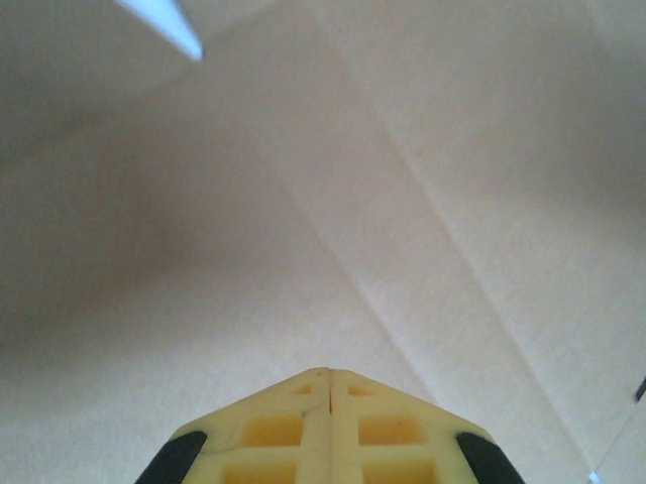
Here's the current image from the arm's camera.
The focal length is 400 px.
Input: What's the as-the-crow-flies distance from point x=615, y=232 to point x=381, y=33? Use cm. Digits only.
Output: 18.4
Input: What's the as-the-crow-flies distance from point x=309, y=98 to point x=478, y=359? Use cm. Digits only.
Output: 13.9
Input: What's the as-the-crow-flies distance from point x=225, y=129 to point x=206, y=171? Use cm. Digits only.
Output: 1.7
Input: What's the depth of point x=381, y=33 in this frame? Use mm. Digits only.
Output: 168
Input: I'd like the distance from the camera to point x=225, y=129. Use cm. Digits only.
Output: 13.9
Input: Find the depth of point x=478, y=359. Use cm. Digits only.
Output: 18.6
